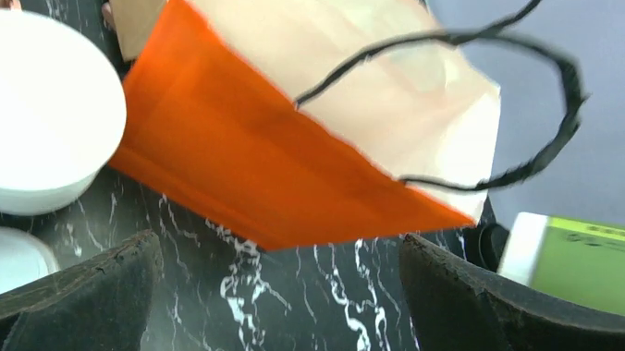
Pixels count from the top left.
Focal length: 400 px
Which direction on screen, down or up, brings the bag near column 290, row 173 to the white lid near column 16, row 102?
up
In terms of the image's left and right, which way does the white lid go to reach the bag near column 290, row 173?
right
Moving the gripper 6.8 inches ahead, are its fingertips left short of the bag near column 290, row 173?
no
